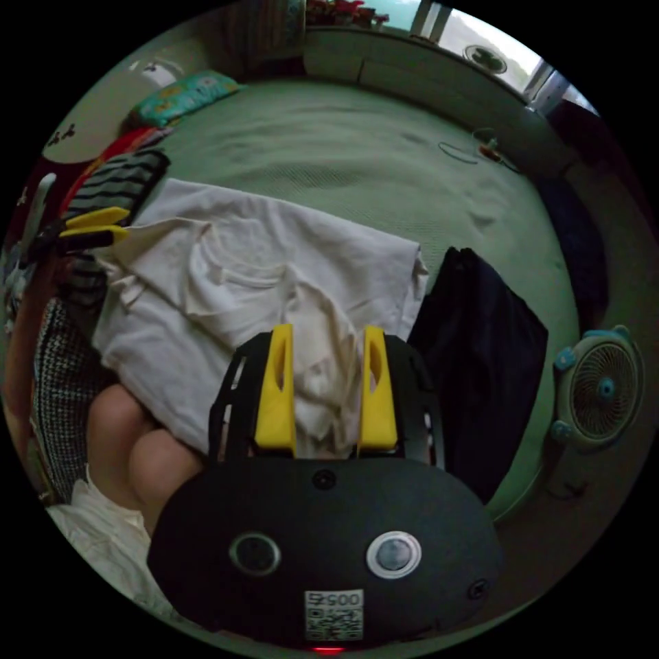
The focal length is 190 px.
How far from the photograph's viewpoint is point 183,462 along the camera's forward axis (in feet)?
0.796

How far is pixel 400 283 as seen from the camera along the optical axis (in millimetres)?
288

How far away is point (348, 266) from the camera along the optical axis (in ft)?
0.993

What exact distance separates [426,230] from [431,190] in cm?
17.0

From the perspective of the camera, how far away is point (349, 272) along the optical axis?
0.989 feet

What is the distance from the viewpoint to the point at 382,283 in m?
0.295

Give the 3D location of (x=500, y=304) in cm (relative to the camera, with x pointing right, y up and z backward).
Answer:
(25.4, 4.4, -22.2)

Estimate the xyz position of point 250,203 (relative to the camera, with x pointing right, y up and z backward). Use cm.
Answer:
(-17.1, 27.1, -32.5)

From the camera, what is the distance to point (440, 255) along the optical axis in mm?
331

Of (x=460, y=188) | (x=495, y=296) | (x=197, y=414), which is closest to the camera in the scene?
(x=495, y=296)

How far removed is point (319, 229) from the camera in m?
0.318

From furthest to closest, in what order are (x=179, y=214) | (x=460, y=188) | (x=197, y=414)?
(x=460, y=188), (x=179, y=214), (x=197, y=414)

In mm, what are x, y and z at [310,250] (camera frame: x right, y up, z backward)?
(-37, 142, -311)

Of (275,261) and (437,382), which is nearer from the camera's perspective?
(437,382)

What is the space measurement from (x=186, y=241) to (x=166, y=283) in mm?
97

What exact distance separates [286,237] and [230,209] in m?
0.159

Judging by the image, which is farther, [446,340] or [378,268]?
[378,268]

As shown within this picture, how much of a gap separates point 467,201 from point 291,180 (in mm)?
484

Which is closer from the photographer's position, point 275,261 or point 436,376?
point 436,376

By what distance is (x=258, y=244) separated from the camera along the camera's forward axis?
0.312m

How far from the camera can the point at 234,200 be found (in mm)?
325

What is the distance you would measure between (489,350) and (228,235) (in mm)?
468

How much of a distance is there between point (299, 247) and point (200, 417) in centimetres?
33.7
